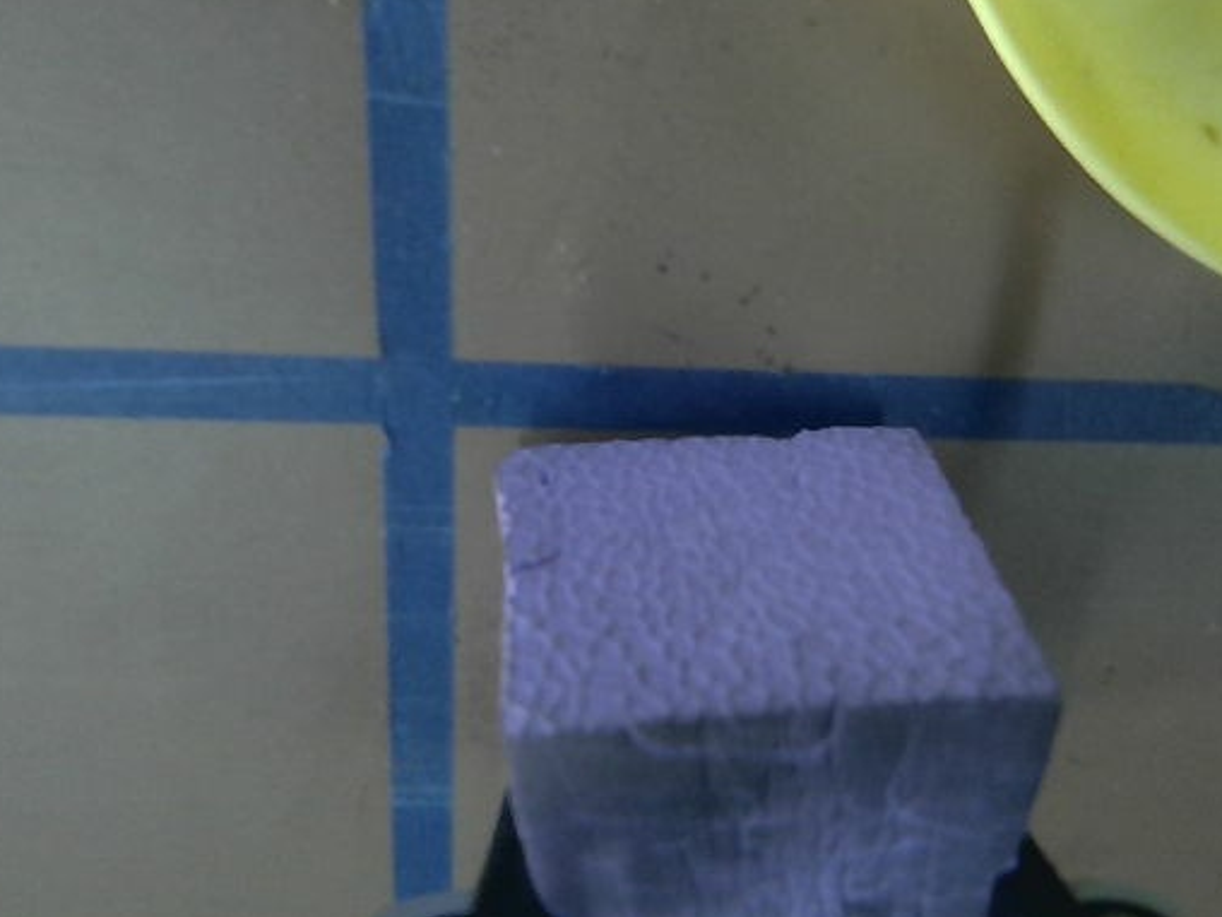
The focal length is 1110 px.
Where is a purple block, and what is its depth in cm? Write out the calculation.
Location: (766, 677)
Opposite edges: (504, 717), (1057, 705)
Size in the image = √((1057 − 504)² + (717 − 705)²) = 553 px
Actual size ≈ 5.6 cm
Distance from the camera = focal length × actual size ÷ size in the image = 1110 × 5.6 ÷ 553 = 11.2 cm
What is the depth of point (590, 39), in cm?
13.8
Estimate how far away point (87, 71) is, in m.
0.134
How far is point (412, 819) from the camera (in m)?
0.187
